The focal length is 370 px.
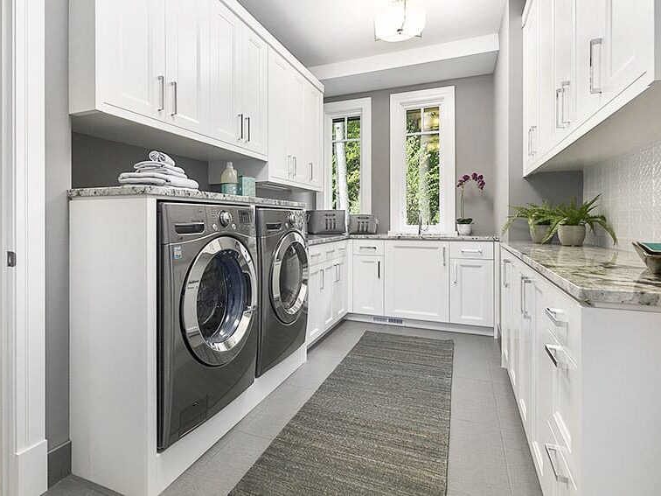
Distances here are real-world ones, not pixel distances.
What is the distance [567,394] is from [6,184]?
1.92 metres

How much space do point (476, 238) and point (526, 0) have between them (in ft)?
6.03

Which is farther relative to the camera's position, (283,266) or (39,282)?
(283,266)

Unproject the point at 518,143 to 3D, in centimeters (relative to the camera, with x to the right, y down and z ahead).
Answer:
(147, -82, 287)

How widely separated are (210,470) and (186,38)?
218 centimetres

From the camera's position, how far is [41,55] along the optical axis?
1427mm

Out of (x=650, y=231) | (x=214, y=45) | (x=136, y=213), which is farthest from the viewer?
(x=214, y=45)

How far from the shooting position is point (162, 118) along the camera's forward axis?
1.90 meters

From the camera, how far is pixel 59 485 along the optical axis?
4.80 ft

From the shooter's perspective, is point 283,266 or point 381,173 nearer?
point 283,266

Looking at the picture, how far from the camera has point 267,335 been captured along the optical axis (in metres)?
2.15

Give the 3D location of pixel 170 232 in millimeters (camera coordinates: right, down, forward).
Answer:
(-608, -60, 1406)

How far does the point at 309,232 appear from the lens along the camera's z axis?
13.1 feet

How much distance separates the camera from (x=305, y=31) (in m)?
3.30

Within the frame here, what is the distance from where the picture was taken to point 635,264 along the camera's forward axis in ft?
4.15

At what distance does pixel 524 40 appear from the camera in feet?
8.86

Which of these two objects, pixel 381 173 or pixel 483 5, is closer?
pixel 483 5

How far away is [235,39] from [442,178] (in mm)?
2590

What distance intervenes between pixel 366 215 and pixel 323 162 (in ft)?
2.48

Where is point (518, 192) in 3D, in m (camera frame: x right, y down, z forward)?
(1.47, -0.43, 2.89)

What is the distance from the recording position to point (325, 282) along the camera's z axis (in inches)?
127

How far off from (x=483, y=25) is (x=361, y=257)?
7.74 feet

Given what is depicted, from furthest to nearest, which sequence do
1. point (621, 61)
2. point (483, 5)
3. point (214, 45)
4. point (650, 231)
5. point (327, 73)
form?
point (327, 73) > point (483, 5) > point (214, 45) > point (650, 231) > point (621, 61)
